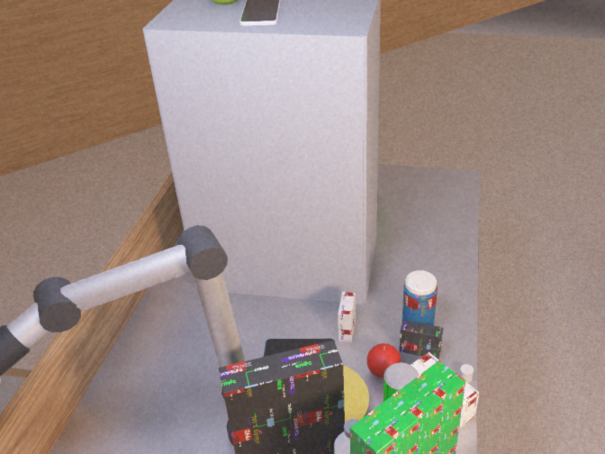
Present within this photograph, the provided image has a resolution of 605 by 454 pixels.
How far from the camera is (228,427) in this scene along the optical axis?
1.251 metres

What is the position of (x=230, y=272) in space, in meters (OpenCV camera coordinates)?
(-0.172, 0.108, 1.565)

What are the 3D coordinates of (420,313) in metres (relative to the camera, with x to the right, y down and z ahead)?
(0.253, 0.186, 1.385)

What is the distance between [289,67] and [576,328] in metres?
1.915

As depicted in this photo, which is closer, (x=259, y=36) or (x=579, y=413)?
(x=259, y=36)

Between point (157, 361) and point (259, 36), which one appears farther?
point (157, 361)

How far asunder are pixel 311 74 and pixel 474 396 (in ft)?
2.242

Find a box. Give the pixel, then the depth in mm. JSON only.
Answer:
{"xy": [347, 316], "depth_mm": 1405}

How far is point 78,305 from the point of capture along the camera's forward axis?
98.9 cm

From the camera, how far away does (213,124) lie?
1.327m

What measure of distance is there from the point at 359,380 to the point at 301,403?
30.4 centimetres

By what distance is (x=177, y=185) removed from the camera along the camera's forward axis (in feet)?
4.714

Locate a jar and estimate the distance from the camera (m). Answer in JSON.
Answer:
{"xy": [419, 297], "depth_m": 1.359}

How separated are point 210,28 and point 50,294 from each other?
561 mm

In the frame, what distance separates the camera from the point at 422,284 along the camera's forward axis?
1364mm

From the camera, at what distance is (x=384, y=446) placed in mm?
916

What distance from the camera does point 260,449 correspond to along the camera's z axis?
110.3 cm

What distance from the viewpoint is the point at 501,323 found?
2.635 metres

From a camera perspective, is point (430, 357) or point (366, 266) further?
point (366, 266)
